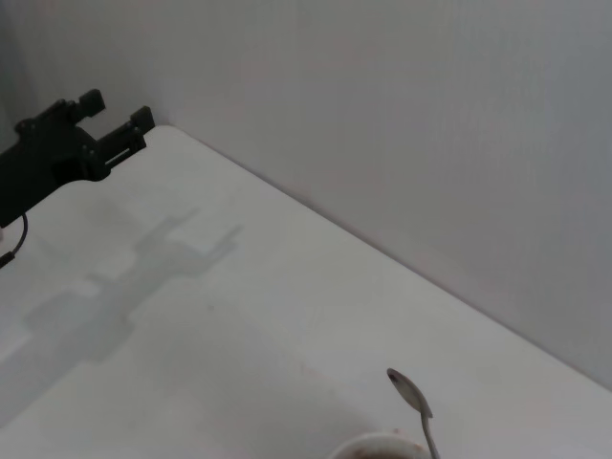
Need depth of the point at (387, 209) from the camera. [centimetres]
54.3 cm
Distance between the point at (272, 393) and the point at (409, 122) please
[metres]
0.243 m
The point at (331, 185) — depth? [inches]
23.3 in
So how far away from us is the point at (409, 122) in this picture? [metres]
0.465 m
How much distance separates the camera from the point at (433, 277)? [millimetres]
553 mm
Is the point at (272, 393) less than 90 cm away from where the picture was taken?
yes
